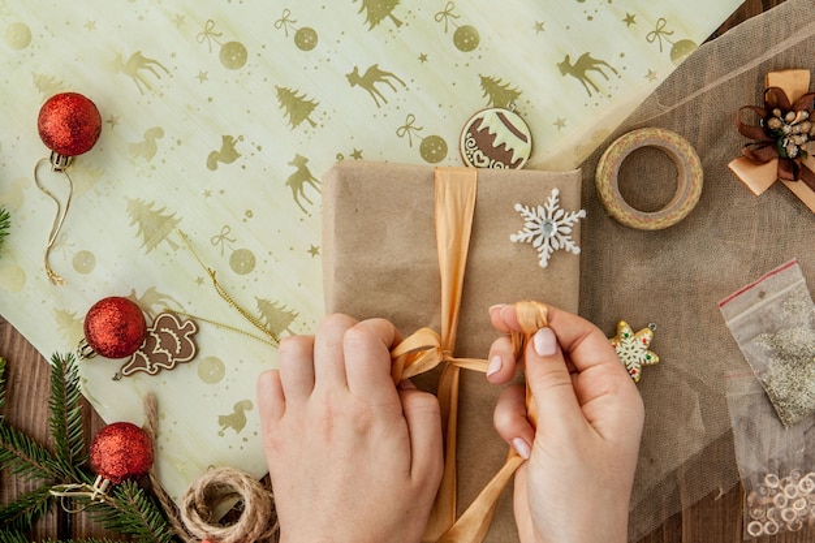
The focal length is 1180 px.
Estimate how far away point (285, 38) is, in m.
0.669
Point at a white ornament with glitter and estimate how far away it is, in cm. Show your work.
Location: (548, 228)
Endpoints: (509, 237), (585, 216)
Apparent size = sqrt((585 - 509)^2 + (237 - 216)^2) = 79 px
Actual size: about 4.2 cm
Distance = focal length * actual size / apparent size = 1180 * 4.2 / 79 = 62.7 cm
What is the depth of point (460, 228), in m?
0.626
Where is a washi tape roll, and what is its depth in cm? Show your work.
Location: (684, 180)
Endpoints: (598, 188), (701, 169)
Apparent size = sqrt((701 - 598)^2 + (188 - 169)^2) = 105 px
Actual size: about 5.7 cm
Distance = focal length * actual size / apparent size = 1180 * 5.7 / 105 = 64.1 cm
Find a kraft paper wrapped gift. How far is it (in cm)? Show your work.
Location: (412, 281)
Endpoints: (399, 164), (516, 537)
Apparent size = sqrt((516 - 399)^2 + (537 - 164)^2) = 391 px
Actual size: about 20.9 cm
Distance = focal length * actual size / apparent size = 1180 * 20.9 / 391 = 63.1 cm
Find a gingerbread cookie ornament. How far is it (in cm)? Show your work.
Location: (163, 347)
Endpoints: (113, 379), (194, 323)
Apparent size = sqrt((194 - 113)^2 + (379 - 323)^2) = 98 px
Actual size: about 5.6 cm
Distance = focal length * actual size / apparent size = 1180 * 5.6 / 98 = 67.4 cm
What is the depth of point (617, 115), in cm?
65.5
